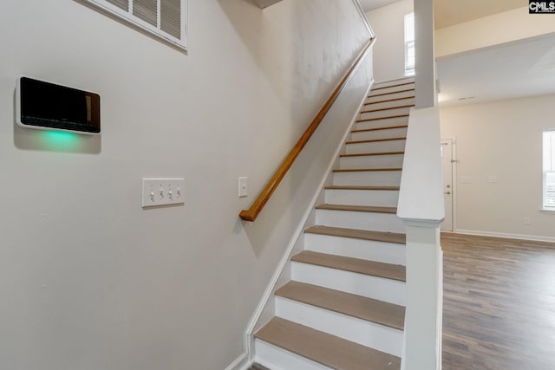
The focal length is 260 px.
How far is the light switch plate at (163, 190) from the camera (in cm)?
111.4
